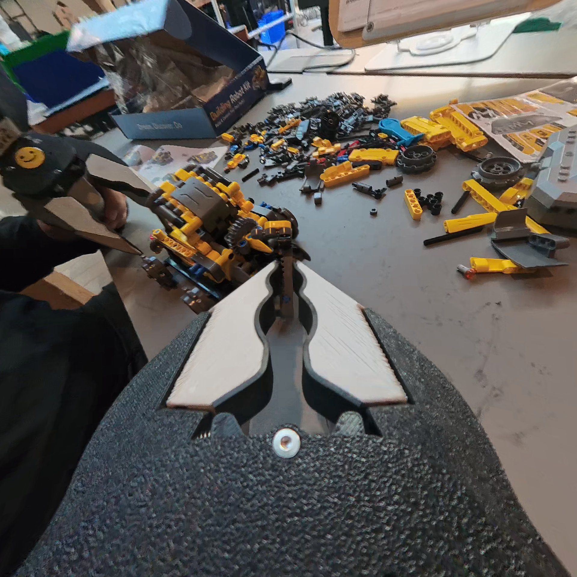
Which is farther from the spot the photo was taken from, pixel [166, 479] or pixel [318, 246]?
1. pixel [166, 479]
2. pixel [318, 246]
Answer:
2
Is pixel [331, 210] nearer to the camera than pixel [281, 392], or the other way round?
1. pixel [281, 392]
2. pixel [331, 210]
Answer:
1
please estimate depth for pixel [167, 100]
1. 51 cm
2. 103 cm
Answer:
1
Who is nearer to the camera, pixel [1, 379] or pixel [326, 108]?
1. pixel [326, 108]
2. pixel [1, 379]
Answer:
2
